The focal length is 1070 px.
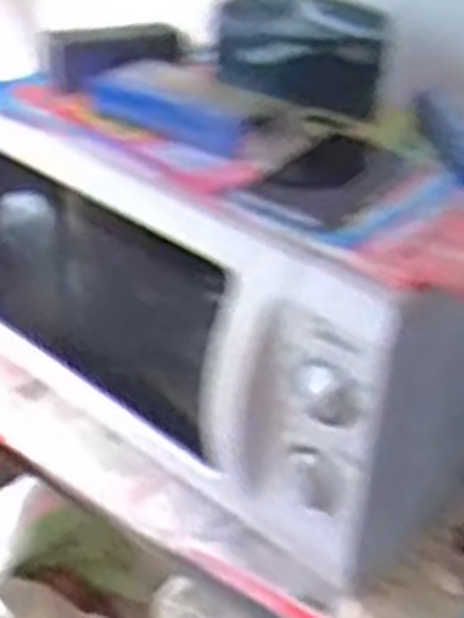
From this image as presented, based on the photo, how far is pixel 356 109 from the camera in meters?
0.992

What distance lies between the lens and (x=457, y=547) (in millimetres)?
882

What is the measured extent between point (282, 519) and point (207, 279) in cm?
19.2

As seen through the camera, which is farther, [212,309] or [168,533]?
[168,533]

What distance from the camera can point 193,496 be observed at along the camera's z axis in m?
0.919

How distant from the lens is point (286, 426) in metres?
0.806

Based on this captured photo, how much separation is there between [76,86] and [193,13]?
383 mm

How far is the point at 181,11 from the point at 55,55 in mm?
348

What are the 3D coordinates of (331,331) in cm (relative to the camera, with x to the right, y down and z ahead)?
(6.8, 1.5, 74.7)

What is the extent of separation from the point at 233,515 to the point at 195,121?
32.3 cm

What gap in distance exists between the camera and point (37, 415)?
1.031m

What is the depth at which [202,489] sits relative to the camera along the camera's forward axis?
913 mm

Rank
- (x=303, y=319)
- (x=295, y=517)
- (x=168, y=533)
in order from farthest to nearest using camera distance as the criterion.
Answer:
(x=168, y=533) > (x=295, y=517) > (x=303, y=319)

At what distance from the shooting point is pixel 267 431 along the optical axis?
2.684ft

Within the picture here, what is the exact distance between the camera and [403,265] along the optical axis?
0.755m

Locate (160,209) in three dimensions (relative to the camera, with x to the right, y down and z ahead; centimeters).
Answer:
(-5.6, -7.8, 83.7)

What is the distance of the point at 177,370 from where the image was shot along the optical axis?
896 millimetres

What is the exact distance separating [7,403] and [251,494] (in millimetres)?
297

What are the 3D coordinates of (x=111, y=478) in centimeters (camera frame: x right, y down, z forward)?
(-10.6, 14.7, 97.3)

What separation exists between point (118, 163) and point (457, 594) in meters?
0.418

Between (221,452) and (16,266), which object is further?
(16,266)

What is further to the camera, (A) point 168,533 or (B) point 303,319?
(A) point 168,533

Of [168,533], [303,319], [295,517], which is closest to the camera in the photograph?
[303,319]
